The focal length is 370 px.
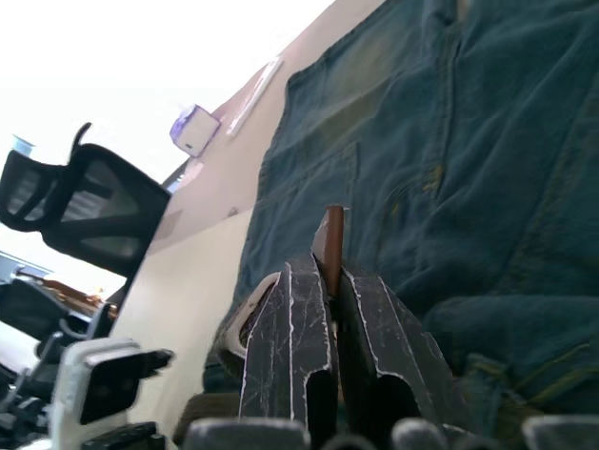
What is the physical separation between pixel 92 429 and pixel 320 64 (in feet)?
1.567

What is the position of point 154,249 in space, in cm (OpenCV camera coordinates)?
(-28.5, 4.8, 73.7)

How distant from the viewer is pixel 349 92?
0.406 metres

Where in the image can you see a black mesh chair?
(86, 201)

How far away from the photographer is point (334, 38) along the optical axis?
539 mm

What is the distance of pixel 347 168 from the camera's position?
0.335 meters

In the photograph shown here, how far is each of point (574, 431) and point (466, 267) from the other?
0.486 ft

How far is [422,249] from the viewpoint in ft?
0.697

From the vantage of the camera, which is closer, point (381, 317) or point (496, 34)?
point (381, 317)

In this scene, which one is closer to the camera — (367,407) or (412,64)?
(367,407)

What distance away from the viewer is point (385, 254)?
0.235 meters

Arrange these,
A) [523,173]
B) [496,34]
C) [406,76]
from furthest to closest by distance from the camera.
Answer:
[406,76] > [496,34] > [523,173]

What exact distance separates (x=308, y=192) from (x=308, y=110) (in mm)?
153

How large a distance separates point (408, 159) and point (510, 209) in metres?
0.097

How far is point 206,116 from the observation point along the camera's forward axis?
2.610ft

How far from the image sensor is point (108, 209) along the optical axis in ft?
3.535

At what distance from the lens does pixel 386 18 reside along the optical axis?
42.6cm

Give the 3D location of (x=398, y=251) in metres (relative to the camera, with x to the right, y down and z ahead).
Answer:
(0.060, 0.016, 0.227)
